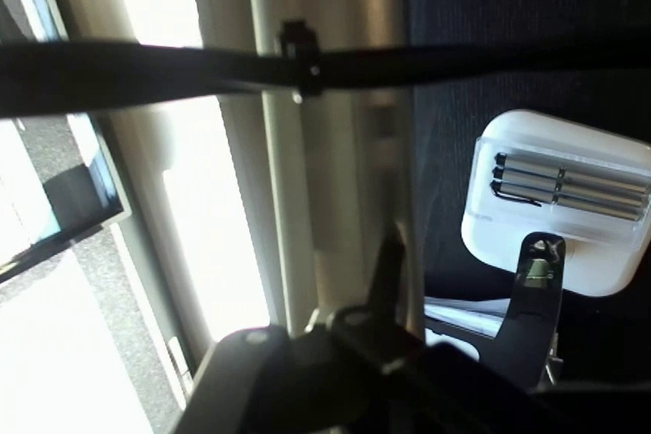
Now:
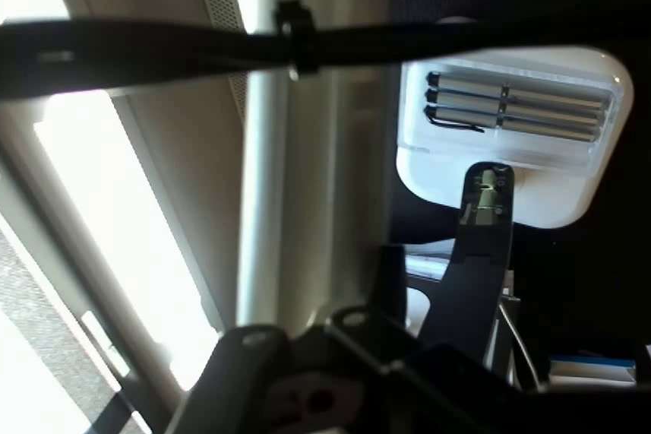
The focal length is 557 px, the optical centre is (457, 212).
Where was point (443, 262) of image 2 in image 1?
[497, 320]
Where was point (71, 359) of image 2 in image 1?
[153, 379]
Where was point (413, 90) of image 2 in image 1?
[482, 167]
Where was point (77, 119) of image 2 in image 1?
[199, 170]
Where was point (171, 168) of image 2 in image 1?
[267, 216]
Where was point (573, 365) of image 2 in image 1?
hidden
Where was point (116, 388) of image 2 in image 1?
[184, 411]
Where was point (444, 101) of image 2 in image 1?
[508, 178]
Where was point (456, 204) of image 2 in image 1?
[513, 269]
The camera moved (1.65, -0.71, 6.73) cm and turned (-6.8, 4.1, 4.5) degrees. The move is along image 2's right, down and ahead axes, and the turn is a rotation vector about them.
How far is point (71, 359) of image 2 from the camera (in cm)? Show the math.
Same point in image 1: (153, 379)
Lens distortion: small
With the camera's turn undone = (153, 379) rotated by (6.8, -4.1, -4.5) degrees = (122, 339)
Shift in x = 122 − 71 = 51 px
Pixels from centre = 122 − 457 = -335 px
Depth = (focal length × move right − pixels from centre × move ahead) ÷ shift = (557 × 1.65 − (-335) × 6.73) ÷ 51 = (919.05 − (-2254.55)) ÷ 51 = 3173.6 ÷ 51 = 62.2 cm
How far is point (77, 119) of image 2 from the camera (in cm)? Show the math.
Same point in image 1: (199, 170)
Lens distortion: small
With the camera's turn undone = (199, 170) rotated by (6.8, -4.1, -4.5) degrees = (139, 123)
Shift in x = 139 − 77 = 62 px
Pixels from centre = 139 − 457 = -318 px
Depth = (focal length × move right − pixels from centre × move ahead) ÷ shift = (557 × 1.65 − (-318) × 6.73) ÷ 62 = (919.05 − (-2140.14)) ÷ 62 = 3059.19 ÷ 62 = 49.3 cm
